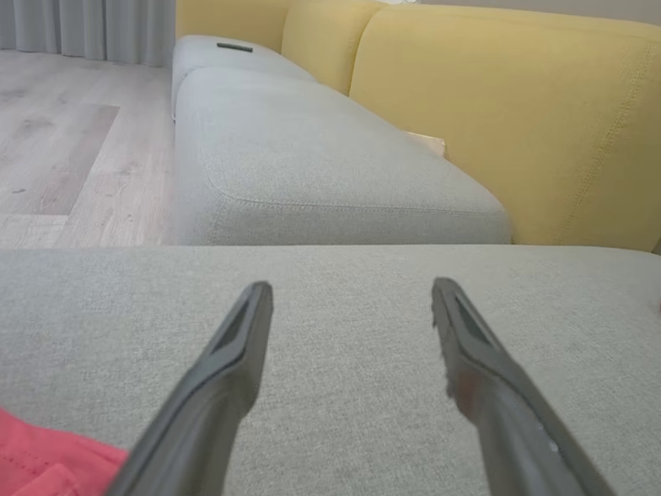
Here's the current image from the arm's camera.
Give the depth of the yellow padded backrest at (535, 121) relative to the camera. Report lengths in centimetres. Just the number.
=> 75.1
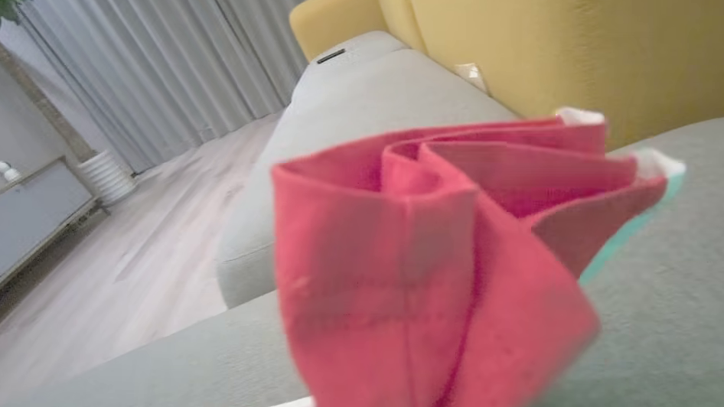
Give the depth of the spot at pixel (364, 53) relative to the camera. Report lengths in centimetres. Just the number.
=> 163.6
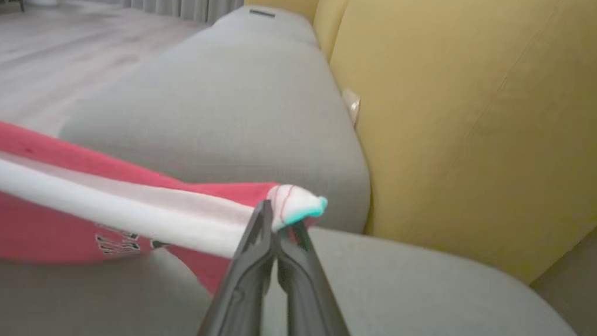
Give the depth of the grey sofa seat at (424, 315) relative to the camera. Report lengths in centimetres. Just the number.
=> 25.4
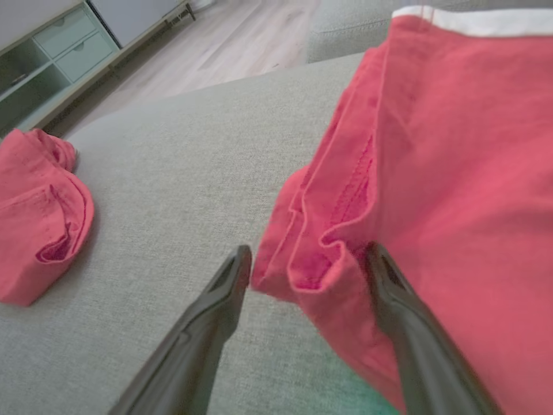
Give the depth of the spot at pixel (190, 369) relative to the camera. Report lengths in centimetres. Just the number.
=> 6.2
